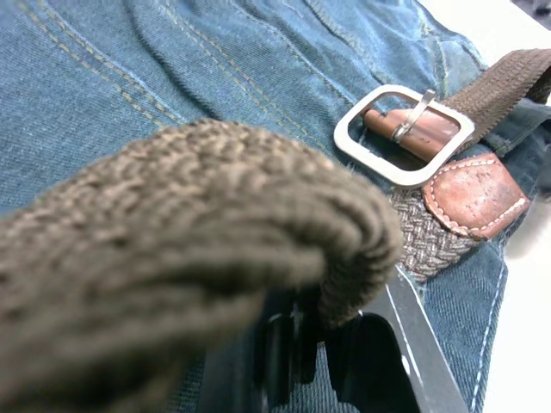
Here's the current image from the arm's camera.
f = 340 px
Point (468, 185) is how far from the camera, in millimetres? 135
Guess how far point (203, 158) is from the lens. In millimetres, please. 49
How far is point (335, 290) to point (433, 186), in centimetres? 9.2
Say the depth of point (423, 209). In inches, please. 4.9
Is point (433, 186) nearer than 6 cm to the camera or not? nope
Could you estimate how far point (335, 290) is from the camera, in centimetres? 5.9
